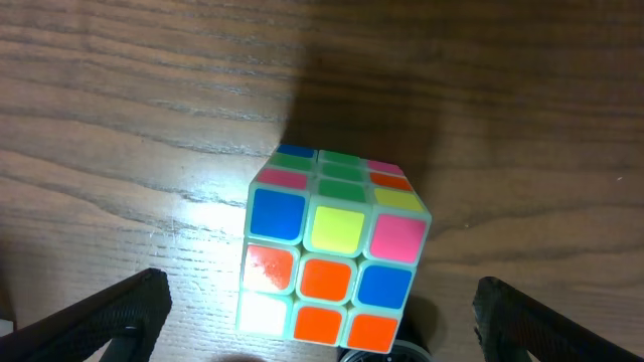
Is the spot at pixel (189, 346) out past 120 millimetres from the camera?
Yep.
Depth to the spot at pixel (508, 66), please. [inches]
5.3 inches from the camera.
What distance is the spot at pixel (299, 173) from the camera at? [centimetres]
11.2 centimetres, roughly.
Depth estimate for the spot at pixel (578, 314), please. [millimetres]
The camera is 173 millimetres from the spot at pixel (578, 314).
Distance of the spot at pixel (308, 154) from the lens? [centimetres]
Around 13.8 centimetres.
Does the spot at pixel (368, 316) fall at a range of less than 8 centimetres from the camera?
Nope.
